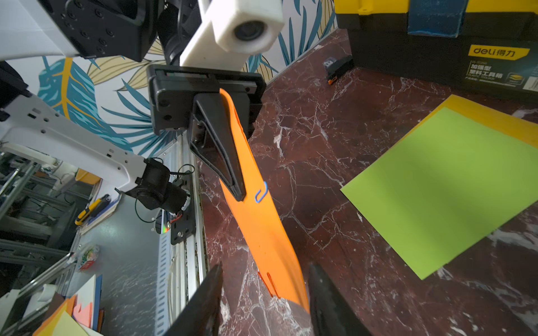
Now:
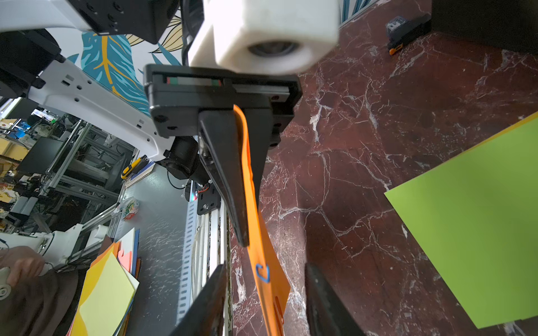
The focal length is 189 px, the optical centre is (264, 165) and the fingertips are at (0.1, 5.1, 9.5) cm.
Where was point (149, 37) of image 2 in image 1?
[135, 57]
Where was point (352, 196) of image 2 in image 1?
[316, 197]
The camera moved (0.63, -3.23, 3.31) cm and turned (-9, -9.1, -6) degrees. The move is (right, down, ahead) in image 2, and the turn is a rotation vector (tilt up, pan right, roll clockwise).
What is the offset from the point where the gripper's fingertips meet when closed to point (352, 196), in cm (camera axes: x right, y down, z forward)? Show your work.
Match in image 1: (316, 197)
Lens distortion: small
Without the rotation = (316, 197) rotated by (9, 9.1, 6) degrees = (347, 175)
Shift in y = 175 - 196 = -21 px
Pixels from centre = 175 - 165 = 10 px
Depth = (focal length * move down - pixels from centre * move ahead) / shift = (189 * (-3.23) - 10 * 3.31) / (-21) = (-610.47 - 33.1) / (-21) = -643.57 / (-21) = 30.6 cm
Right of the camera: about 14.4 cm
Down from the camera: about 4.7 cm
From the fingertips = (right, down, depth) - fingertips = (14.4, 4.7, 30.6) - (0.1, 5.1, 9.5) = (14.3, -0.4, 21.1) cm
Would the fingertips close on that exact spot? no
